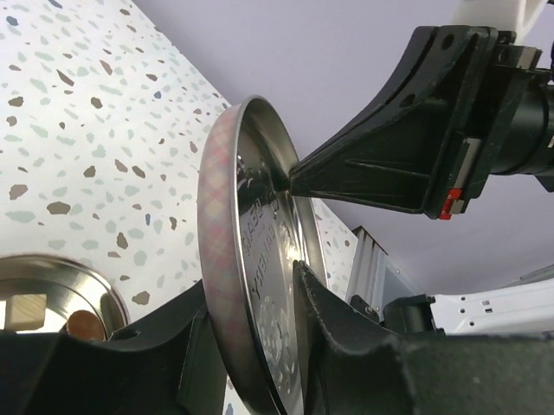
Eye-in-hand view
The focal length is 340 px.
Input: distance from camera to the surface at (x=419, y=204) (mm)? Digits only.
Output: 199
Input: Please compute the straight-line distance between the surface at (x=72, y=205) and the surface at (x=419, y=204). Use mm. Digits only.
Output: 346
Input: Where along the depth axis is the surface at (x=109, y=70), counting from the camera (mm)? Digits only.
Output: 493
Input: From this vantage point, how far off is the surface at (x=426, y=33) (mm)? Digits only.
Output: 187
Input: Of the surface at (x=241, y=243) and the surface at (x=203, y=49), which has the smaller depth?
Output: surface at (x=241, y=243)
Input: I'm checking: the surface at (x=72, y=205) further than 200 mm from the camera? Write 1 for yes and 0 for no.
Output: 1
